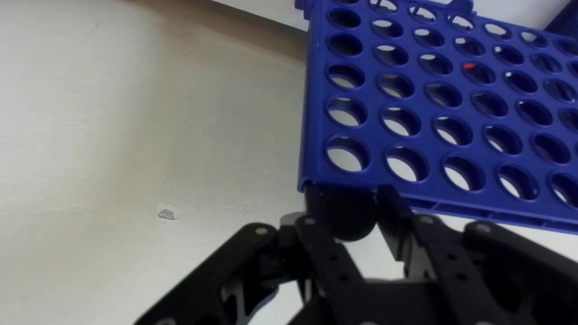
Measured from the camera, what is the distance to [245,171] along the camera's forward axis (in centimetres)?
31.1

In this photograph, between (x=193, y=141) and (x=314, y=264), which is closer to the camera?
(x=314, y=264)

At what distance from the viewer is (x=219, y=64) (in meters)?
0.37

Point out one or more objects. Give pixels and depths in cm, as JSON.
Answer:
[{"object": "black chip", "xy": [350, 219], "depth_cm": 16.8}]

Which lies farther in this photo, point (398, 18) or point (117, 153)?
point (117, 153)

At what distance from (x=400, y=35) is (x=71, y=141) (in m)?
0.28

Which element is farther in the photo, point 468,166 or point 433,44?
point 433,44

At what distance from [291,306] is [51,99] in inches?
10.57

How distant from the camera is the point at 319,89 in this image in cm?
20.7

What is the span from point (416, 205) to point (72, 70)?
31.7cm

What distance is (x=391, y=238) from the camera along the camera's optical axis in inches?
5.72

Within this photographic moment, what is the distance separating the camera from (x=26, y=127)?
0.878 feet

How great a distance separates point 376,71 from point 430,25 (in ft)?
0.26

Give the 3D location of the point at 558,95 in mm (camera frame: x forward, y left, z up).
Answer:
(247, -199, 51)

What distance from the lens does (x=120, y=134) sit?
11.40 inches

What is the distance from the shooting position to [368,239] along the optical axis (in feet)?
1.06

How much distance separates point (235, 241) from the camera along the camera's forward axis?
0.11m

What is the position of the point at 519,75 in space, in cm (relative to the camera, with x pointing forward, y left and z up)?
(25.0, -17.2, 6.7)
